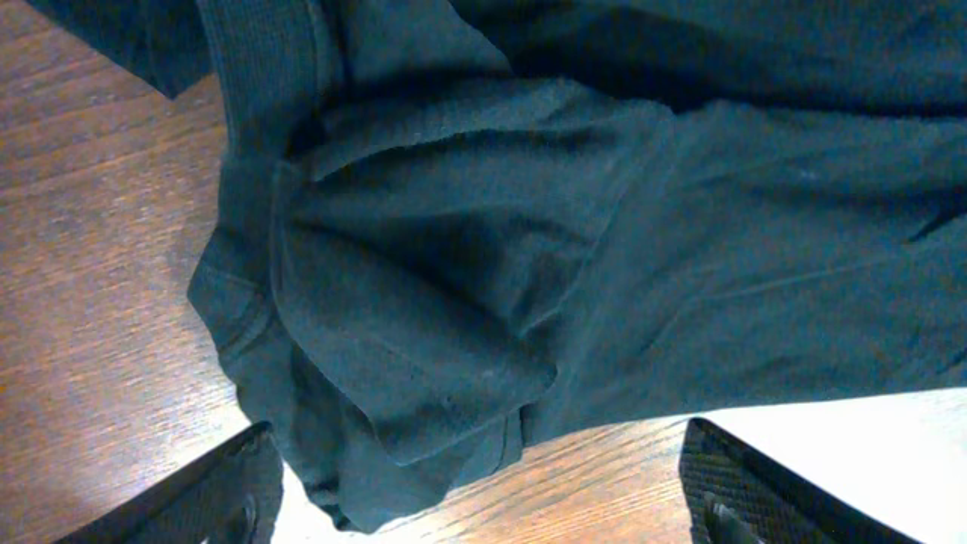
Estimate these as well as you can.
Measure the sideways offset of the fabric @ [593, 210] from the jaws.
Right by 0.03 meters.
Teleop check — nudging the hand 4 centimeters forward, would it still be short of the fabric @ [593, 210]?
Yes.
